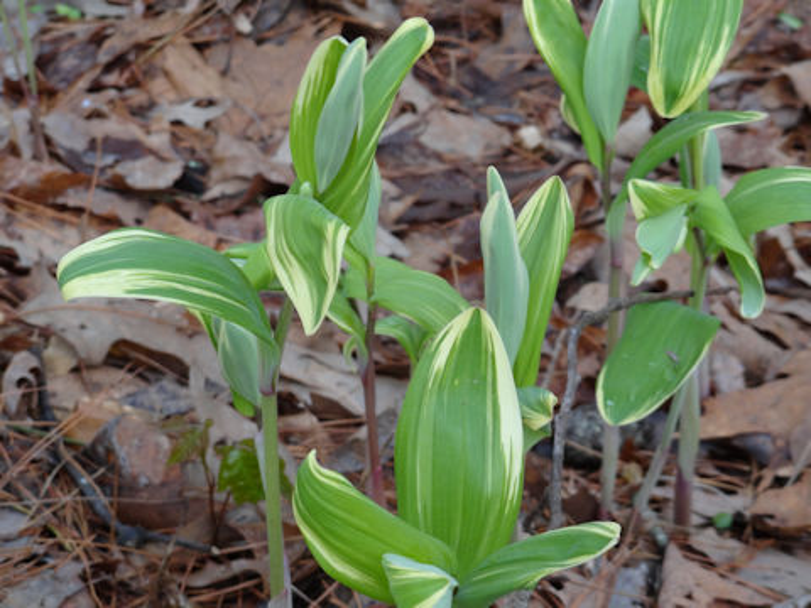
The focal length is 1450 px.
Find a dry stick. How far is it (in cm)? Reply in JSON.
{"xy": [575, 382], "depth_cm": 62.0}
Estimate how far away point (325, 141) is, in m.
0.51
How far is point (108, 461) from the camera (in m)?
0.74
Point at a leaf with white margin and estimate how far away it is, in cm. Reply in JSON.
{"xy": [462, 443], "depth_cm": 52.1}
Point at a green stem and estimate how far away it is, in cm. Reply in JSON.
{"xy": [691, 384], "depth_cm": 69.4}
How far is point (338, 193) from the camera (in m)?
0.52
